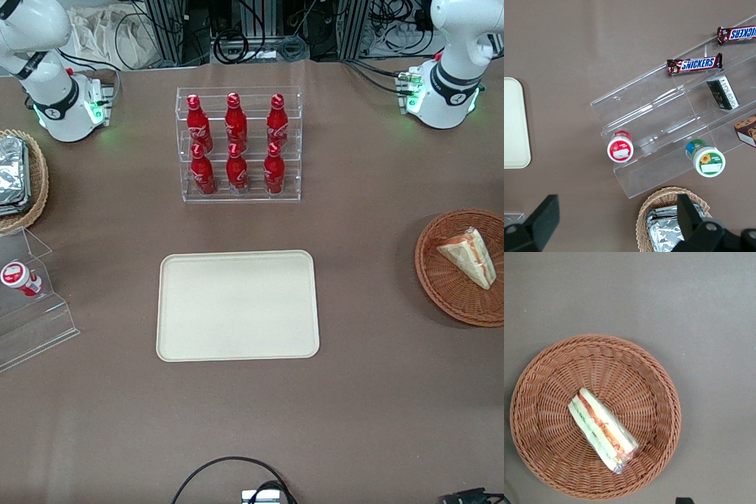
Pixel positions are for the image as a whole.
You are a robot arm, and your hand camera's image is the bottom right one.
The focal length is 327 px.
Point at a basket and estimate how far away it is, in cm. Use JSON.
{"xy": [542, 443], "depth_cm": 60.5}
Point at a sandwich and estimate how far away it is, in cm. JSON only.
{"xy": [602, 429], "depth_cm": 52.2}
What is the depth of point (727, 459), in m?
0.624
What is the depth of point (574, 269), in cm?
55.9
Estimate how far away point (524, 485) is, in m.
0.644
